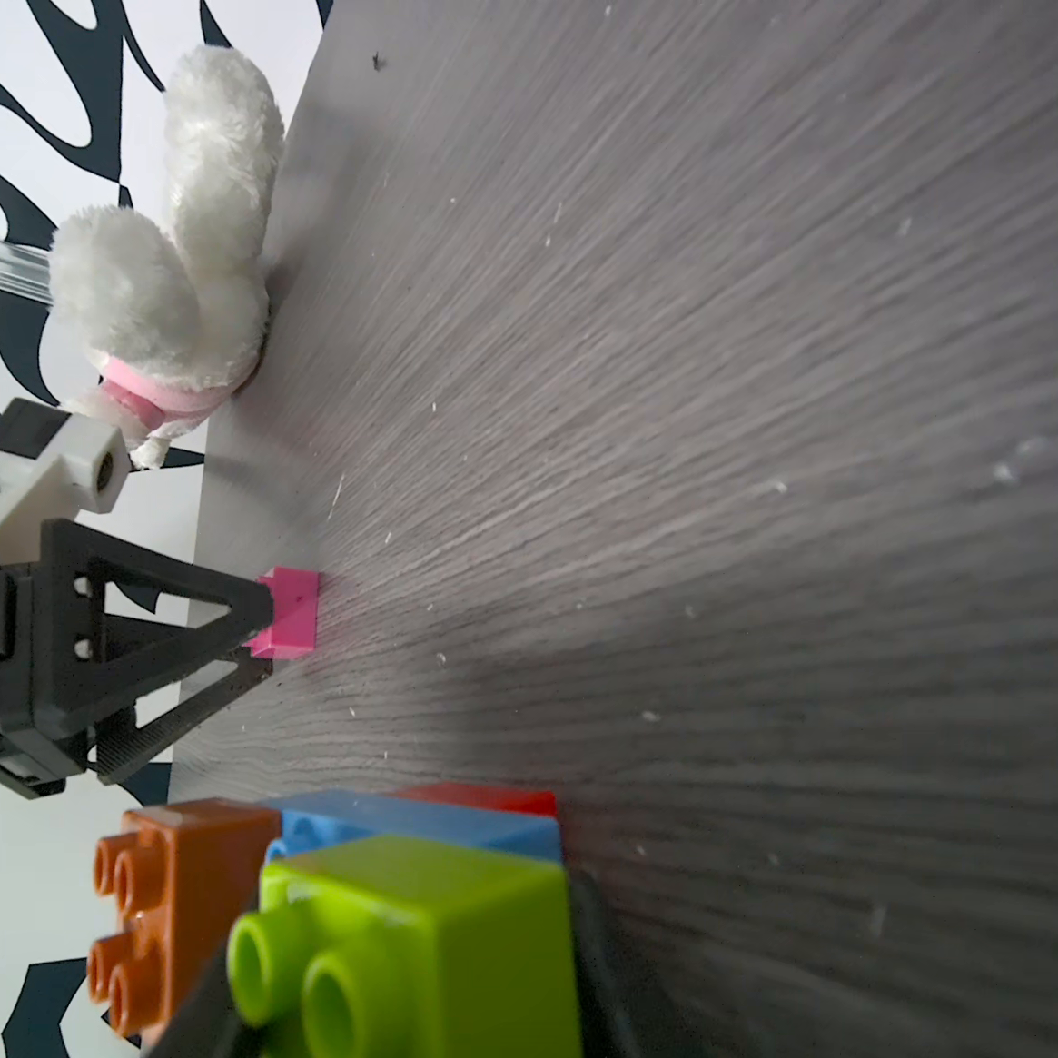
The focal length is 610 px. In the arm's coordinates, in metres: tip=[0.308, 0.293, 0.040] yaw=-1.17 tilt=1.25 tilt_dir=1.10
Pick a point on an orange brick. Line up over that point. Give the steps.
Orange brick: at (175, 905)
Spot straight below the gripper: (578, 888)
Error right in the image: about -0.015 m
Error up in the image: about 0.000 m
Image right, in the arm's axes = (cos(yaw), sin(yaw)) = (cos(-1.17), sin(-1.17)) = (0.390, -0.921)
Image up, in the arm's axes = (-sin(yaw), cos(yaw)) = (0.921, 0.390)
Move = error right * image right + error up * image up = -0.015 * (0.390, -0.921) + 0.000 * (0.921, 0.390) = (-0.006, 0.014) m
New position = tip + move = (0.308, 0.293) + (-0.006, 0.014) = (0.302, 0.307) m
Length of the move = sqrt((-0.006)^2 + 0.014^2) = 0.015 m
Lined up to begin with (within 0.02 m)? 0.015 < 0.02, so yes
